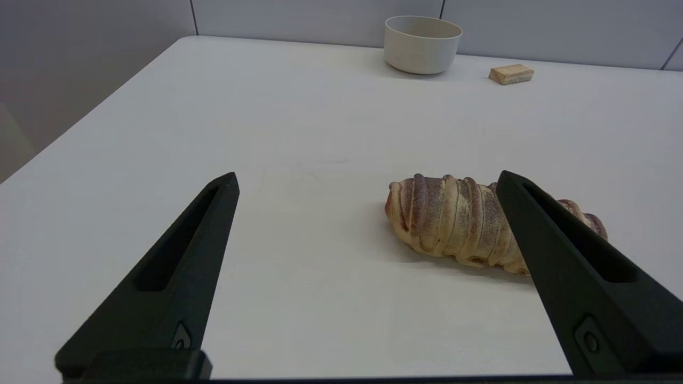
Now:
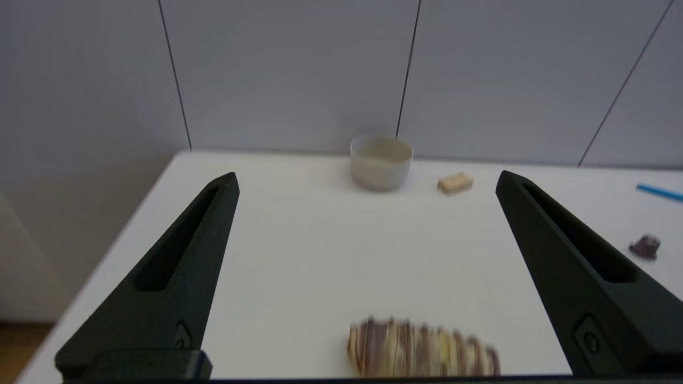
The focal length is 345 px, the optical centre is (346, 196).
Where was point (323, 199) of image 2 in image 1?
[352, 82]
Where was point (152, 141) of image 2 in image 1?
[155, 23]
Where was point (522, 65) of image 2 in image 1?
out of view
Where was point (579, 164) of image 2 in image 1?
[662, 68]
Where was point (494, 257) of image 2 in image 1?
[568, 142]
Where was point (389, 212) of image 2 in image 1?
[432, 96]
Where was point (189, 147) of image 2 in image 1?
[195, 33]
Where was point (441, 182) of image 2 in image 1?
[493, 71]
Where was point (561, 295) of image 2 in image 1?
on the gripper
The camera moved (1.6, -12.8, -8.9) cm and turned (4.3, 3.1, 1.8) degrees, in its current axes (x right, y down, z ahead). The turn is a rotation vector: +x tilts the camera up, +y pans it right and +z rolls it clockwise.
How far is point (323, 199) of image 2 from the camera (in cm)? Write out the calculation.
Same point in image 1: (352, 82)
Lens distortion: small
With the camera's turn undone = (352, 82) rotated by (-4.3, -3.1, -1.8) degrees = (330, 110)
Parallax in y = 110 - 199 = -89 px
Pixels from centre = 110 - 196 = -86 px
Depth = (focal length · move down - pixels from centre · move ahead) / parallax = (345 · (-12.8) - (-86) · (-8.9)) / (-89) = (-4416 - 765.4) / (-89) = -5181.4 / (-89) = 58.2 cm
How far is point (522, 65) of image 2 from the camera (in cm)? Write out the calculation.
Same point in image 1: out of view, so can't triangulate
Estimated depth ≈ 59.4 cm
